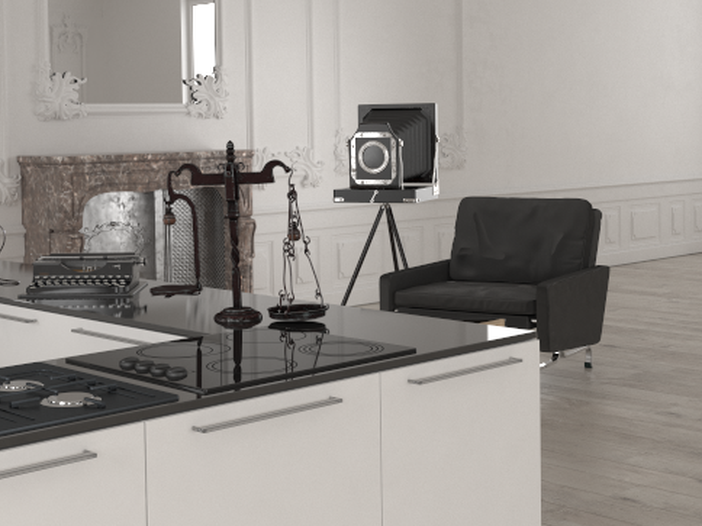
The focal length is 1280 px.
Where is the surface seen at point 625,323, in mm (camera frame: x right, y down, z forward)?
(1877, 409, 8937)

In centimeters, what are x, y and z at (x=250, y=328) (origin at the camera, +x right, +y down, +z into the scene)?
(-26, 17, 333)

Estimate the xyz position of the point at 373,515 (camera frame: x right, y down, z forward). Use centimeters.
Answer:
(5, 55, 285)

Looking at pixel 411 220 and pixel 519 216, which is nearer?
pixel 519 216

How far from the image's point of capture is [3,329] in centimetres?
397

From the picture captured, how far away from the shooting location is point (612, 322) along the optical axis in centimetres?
901

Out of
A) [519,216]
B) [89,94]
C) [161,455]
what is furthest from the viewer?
[89,94]

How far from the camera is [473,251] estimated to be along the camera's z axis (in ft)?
24.5

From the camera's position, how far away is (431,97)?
10.4 metres

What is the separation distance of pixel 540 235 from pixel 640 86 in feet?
18.8

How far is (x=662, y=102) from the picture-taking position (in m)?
12.8

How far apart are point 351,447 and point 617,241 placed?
996 centimetres

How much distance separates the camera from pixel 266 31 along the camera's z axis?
9.07 metres

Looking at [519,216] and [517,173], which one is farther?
[517,173]

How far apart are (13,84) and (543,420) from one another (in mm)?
3787

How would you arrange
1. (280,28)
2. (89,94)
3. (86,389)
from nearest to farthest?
1. (86,389)
2. (89,94)
3. (280,28)

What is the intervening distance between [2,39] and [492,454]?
5.35 metres

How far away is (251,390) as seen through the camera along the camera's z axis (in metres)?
2.58

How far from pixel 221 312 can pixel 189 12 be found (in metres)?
5.46

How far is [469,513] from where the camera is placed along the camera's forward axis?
3.08m

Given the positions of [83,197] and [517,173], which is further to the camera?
[517,173]

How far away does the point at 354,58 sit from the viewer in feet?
31.9

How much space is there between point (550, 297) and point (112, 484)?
14.5 feet
